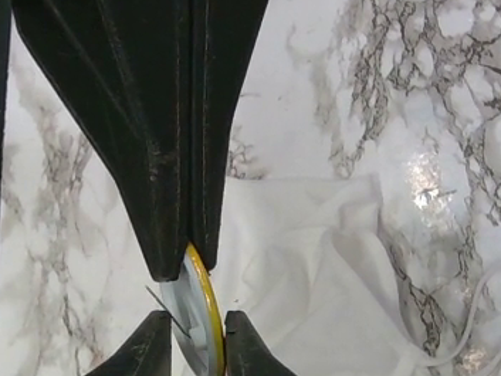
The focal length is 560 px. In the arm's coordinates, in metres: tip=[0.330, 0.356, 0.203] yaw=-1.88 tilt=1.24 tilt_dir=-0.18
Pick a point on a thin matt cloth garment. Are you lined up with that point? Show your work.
Thin matt cloth garment: at (304, 263)
Going straight down, the gripper lands at: (198, 324)
Offset right in the picture ≈ -0.007 m (as if seen from straight overhead; perspective puts the point's pixel right of the landing spot)
Offset up in the picture ≈ 0.073 m
Picture right, in the arm's axes = (cos(yaw), sin(yaw)) = (cos(-1.88), sin(-1.88)) = (-0.304, -0.953)
Picture up, in the arm's axes = (-sin(yaw), cos(yaw)) = (0.953, -0.304)
Move = offset right × picture right + offset up × picture up = -0.007 × (-0.304, -0.953) + 0.073 × (0.953, -0.304) = (0.072, -0.016) m
Target = tip + move = (0.330, 0.356) + (0.072, -0.016) = (0.402, 0.340) m
Length of the move = √(0.072² + (-0.016)²) = 0.074 m
Lined up (within 0.02 m)? 0.074 ≥ 0.02, so no
